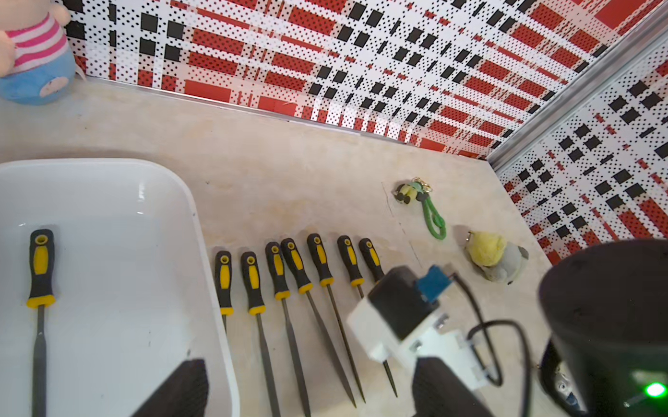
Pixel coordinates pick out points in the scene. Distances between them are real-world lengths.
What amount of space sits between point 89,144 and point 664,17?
0.899m

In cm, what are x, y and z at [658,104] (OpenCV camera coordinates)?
(57.3, -17.6, 61.3)

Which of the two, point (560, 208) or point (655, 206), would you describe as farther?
point (560, 208)

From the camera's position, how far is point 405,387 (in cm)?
37.2

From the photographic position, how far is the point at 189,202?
0.930 ft

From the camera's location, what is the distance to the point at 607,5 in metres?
0.552

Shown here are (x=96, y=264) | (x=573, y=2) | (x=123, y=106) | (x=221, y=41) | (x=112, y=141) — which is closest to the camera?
(x=96, y=264)

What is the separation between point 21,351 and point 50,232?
0.292ft

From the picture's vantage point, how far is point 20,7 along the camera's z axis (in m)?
0.254

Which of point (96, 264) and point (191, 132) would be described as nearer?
point (96, 264)

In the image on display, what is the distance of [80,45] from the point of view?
383 millimetres

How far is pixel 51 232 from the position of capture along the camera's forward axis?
0.869 ft

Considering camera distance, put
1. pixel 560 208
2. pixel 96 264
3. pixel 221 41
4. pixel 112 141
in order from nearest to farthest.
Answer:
pixel 96 264 < pixel 112 141 < pixel 221 41 < pixel 560 208

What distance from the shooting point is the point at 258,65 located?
0.481 m

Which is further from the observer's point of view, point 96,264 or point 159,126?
point 159,126

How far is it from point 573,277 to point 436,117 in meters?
0.589

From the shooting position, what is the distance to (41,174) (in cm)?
24.2

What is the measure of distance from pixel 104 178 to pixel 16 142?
12.2cm

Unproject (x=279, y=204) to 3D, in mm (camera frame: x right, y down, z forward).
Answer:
(-73, -5, 420)

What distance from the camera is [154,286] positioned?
11.60 inches

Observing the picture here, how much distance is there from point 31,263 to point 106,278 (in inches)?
2.16

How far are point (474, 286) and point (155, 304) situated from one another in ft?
1.465

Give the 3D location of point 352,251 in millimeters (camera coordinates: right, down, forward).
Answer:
(23, 50, 420)
